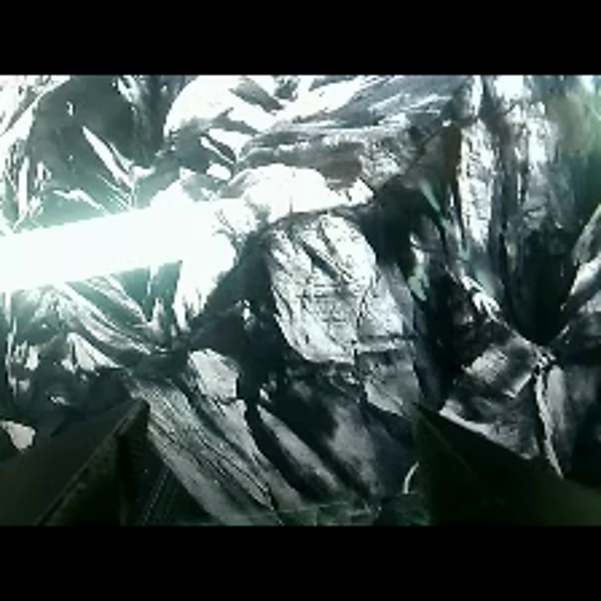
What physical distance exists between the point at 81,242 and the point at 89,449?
0.207 metres

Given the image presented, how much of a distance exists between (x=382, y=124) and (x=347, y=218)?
0.046 meters

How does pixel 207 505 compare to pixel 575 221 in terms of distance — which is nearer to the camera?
pixel 575 221

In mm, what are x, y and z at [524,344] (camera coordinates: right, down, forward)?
(134, 6, 316)

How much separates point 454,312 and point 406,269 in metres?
0.034

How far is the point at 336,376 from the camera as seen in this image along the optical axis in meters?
0.333

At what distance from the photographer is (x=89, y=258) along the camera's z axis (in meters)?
0.318

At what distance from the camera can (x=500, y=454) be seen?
5.11 inches

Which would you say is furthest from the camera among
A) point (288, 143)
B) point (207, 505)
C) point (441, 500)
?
point (207, 505)

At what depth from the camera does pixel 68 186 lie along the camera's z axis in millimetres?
305

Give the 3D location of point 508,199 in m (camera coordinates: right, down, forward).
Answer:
(0.115, -0.063, 0.289)

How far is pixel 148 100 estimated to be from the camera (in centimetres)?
28.6

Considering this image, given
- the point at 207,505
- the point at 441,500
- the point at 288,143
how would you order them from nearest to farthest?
the point at 441,500
the point at 288,143
the point at 207,505

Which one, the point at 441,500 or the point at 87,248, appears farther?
the point at 87,248

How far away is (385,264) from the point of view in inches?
12.07

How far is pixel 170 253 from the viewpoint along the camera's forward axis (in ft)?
1.030

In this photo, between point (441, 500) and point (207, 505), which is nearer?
point (441, 500)

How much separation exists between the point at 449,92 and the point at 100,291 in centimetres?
19.5

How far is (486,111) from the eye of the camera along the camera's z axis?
0.904 feet

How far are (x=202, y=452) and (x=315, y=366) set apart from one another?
8.7 cm

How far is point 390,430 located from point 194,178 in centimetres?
17.2

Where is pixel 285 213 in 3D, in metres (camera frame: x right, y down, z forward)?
(0.011, -0.059, 0.302)

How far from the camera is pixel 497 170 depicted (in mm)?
285
